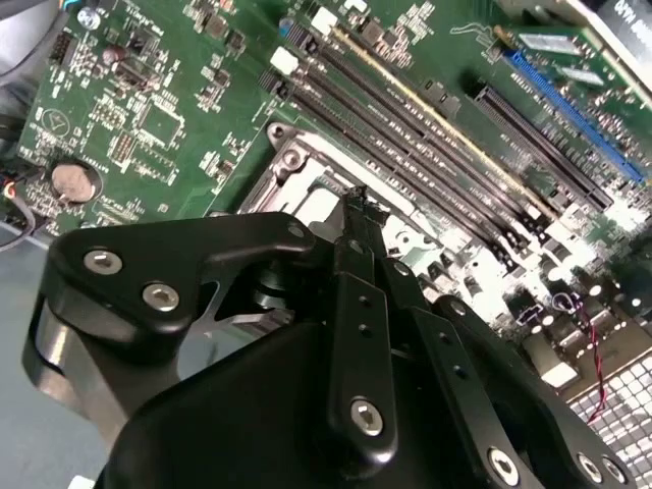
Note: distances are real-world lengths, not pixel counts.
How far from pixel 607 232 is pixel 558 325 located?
6.0 cm

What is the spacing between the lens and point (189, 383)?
65 millimetres

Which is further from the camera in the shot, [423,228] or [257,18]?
[423,228]

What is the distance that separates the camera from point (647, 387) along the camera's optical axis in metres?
0.197

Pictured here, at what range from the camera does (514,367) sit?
0.329 ft

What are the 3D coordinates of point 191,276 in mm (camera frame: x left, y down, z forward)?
(27, 7, 80)

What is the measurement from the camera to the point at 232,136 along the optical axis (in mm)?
186

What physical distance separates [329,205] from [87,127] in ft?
0.388

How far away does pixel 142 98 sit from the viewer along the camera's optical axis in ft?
0.586

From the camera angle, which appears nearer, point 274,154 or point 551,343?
point 274,154

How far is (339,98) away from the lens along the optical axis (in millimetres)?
174

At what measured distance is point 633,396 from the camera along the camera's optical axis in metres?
0.200

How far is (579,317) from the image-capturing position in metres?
0.226

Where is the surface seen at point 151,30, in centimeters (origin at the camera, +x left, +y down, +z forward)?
(7.2, -8.8, 16.5)

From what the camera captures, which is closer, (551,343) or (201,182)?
(201,182)

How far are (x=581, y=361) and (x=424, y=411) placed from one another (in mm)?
199

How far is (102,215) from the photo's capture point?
208 mm

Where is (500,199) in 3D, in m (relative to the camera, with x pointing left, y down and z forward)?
(-0.086, -0.021, 0.197)

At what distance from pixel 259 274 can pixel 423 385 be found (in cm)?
4.9

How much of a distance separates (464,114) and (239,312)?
0.137 metres

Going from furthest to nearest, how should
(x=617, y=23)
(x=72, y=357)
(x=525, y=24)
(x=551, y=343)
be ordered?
1. (x=551, y=343)
2. (x=525, y=24)
3. (x=617, y=23)
4. (x=72, y=357)

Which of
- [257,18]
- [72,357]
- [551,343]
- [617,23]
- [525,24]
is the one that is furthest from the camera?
[551,343]

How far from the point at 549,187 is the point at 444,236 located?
0.055 metres
